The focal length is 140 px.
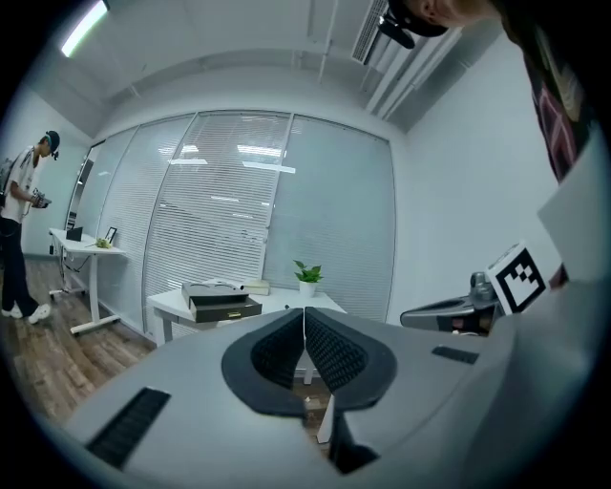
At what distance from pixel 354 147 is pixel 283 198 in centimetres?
90.7

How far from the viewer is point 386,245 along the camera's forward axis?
1157 mm

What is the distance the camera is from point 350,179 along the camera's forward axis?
1.185 meters

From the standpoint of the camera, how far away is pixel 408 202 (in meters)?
1.241

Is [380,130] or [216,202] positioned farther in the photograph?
[380,130]

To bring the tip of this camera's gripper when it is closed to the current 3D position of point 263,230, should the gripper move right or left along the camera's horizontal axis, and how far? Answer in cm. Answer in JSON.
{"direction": "left", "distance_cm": 30.4}

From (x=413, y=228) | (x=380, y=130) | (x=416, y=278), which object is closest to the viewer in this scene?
(x=416, y=278)

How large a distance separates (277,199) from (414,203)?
4.407 ft

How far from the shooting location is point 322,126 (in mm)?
1230

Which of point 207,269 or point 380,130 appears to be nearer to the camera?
point 207,269

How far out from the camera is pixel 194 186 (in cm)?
101.5

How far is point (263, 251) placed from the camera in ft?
3.352

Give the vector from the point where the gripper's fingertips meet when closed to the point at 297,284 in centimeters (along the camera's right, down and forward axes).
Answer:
(-5.5, 26.1, 92.1)

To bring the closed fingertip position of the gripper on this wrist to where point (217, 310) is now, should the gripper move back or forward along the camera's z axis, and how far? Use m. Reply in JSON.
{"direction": "forward", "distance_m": 0.267}

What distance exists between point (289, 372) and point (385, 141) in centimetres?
197.8

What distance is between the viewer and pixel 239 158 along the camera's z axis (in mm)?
1089

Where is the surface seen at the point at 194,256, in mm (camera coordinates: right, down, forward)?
(-849, 117, 958)

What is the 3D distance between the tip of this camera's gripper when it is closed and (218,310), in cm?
41.5

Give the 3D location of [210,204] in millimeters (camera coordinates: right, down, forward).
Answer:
(-745, -293, 1016)

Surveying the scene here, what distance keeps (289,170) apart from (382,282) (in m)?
1.228

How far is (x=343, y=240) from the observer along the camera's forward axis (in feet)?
3.643

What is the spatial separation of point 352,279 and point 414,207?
0.980 metres

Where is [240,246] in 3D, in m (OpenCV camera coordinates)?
(-0.470, 0.041, 1.011)

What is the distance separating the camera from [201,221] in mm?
994

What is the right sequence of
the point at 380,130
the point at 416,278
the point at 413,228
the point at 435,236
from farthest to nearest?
the point at 380,130, the point at 413,228, the point at 416,278, the point at 435,236

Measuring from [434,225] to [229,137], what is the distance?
6.648 feet
